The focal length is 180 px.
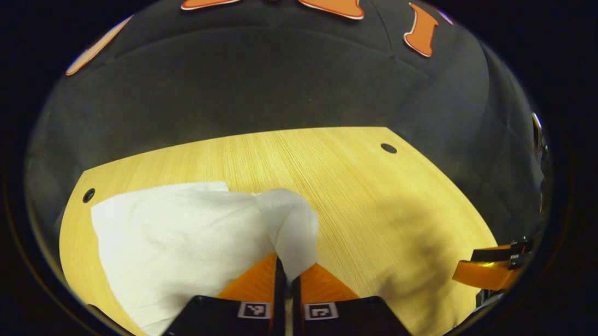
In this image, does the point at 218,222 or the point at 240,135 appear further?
the point at 240,135

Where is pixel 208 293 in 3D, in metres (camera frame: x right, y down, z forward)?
(-0.098, 0.153, 0.124)

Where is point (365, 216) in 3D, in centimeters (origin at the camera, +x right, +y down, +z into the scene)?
(11.2, 8.8, 26.5)

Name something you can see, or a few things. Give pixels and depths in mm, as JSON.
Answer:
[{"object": "white trousers", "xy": [179, 244], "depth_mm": 165}, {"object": "table", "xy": [354, 200], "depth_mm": 291}]

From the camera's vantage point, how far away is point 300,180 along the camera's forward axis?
0.322 meters

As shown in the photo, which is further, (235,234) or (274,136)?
(274,136)

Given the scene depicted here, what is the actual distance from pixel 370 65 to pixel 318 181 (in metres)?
0.325

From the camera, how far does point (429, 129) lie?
42.0 cm

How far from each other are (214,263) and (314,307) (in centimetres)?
14.6

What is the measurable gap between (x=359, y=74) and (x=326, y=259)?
419mm

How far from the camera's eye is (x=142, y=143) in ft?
0.970

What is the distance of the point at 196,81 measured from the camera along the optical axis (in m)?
0.257

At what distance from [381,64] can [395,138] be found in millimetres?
275

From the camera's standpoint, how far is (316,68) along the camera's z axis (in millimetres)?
304

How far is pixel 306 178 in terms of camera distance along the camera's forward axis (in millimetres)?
329

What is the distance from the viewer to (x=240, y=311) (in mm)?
55

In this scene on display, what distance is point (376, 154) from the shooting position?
1.362 ft

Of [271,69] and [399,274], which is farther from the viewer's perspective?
[271,69]
